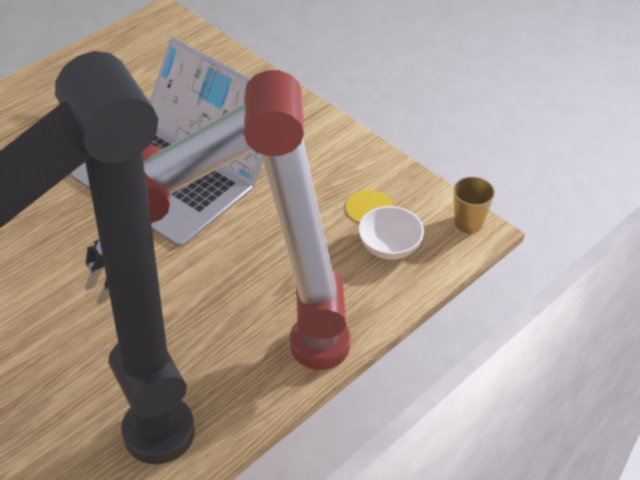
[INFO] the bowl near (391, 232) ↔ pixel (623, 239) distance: 0.83m
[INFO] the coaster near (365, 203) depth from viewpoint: 2.13m
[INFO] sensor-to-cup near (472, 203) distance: 2.10m
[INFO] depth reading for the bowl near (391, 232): 2.07m
